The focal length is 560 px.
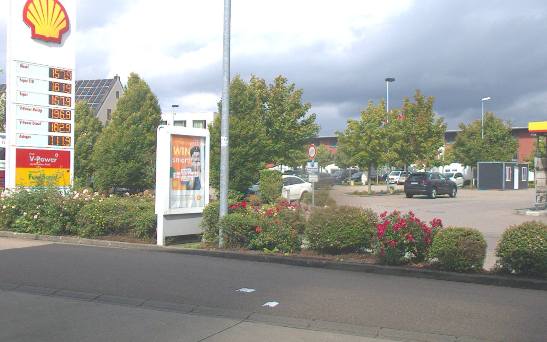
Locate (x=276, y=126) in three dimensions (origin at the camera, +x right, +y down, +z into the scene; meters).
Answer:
(0.17, -2.23, 29.37)

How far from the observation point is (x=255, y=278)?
28.7ft

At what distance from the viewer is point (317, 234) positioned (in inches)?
413

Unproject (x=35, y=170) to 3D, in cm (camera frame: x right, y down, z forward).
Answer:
(-731, -2, 1702)

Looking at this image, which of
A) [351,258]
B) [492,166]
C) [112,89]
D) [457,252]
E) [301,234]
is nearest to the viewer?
[457,252]

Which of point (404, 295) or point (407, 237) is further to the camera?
point (407, 237)

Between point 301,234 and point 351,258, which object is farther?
point 301,234

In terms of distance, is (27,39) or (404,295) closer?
(404,295)

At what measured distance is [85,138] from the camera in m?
37.3

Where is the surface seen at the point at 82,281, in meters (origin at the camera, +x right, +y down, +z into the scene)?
(-2.85, 1.58, 8.29)

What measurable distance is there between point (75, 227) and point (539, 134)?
19.1m

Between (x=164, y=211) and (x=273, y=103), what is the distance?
61.4 ft

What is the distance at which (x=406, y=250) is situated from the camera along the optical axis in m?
9.53

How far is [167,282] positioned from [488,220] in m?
15.6

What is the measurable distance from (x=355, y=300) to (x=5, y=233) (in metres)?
11.0

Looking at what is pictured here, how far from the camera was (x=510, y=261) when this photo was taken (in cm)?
857

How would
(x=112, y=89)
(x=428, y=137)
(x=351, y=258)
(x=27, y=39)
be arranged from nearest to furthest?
1. (x=351, y=258)
2. (x=27, y=39)
3. (x=428, y=137)
4. (x=112, y=89)

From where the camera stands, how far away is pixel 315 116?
32616 millimetres

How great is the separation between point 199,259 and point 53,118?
913cm

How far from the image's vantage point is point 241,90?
27048 mm

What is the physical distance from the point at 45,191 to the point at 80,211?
1.11 m

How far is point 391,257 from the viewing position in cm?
933

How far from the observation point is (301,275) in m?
9.03
